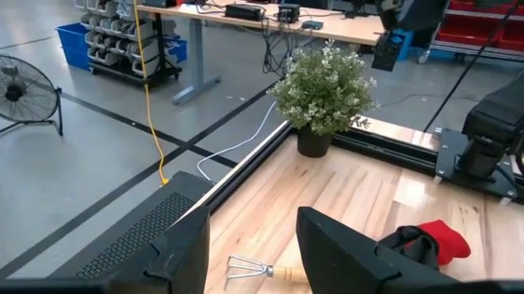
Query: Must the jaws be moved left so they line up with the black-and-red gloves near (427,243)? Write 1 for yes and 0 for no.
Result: 0
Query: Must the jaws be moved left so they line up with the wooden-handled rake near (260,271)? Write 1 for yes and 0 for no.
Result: 0
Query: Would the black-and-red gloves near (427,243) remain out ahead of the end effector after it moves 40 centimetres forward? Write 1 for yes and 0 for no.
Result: 0
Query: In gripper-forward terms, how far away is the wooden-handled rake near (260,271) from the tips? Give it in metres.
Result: 0.238
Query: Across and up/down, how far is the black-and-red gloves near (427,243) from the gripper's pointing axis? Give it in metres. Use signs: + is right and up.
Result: 0.252, -0.170
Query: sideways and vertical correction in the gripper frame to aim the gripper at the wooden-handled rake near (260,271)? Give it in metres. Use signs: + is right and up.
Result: 0.033, -0.210
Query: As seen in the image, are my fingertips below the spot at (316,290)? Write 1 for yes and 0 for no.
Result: 0
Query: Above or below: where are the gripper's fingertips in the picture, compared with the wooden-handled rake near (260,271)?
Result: above
